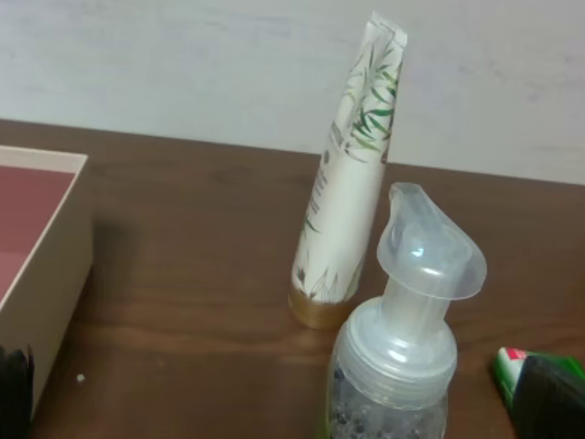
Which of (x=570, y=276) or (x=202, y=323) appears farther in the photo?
(x=570, y=276)

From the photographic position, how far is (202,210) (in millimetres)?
468

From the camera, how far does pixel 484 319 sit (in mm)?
398

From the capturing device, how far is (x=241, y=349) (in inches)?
12.88

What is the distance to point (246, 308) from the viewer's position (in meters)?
0.361

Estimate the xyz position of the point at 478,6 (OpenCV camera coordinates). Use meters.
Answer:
(0.208, -0.238, 0.551)

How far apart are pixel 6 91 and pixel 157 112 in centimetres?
17.5

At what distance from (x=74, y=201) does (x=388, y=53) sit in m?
0.207

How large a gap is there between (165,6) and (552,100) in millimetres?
478

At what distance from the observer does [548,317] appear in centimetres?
41.4

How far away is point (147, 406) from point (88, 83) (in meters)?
0.415

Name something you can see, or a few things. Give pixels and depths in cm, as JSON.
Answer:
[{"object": "bottle", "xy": [392, 352], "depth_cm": 16.8}]

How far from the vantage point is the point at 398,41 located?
0.251 metres

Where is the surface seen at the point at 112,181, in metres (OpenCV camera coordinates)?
(-0.183, -0.038, 0.489)

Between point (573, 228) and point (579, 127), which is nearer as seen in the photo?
point (573, 228)

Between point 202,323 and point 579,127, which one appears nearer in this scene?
point 202,323

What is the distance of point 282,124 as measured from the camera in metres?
0.606

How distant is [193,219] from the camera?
1.483ft
